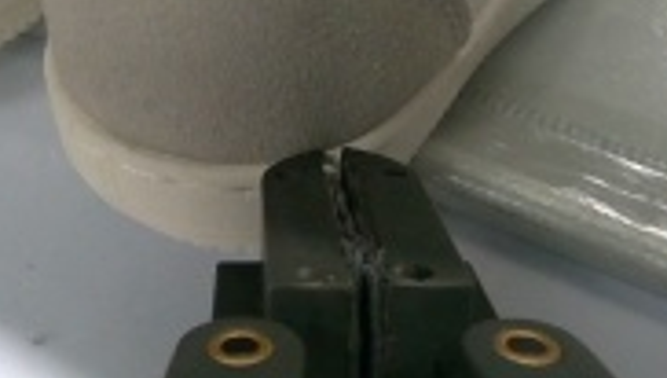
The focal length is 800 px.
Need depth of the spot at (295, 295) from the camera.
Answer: 7.4 cm or so.
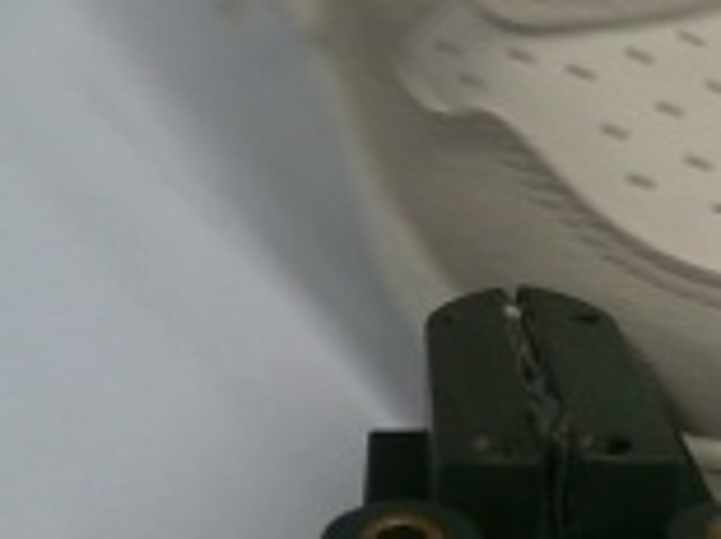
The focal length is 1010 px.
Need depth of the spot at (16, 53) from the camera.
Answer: 17.6 cm or so.
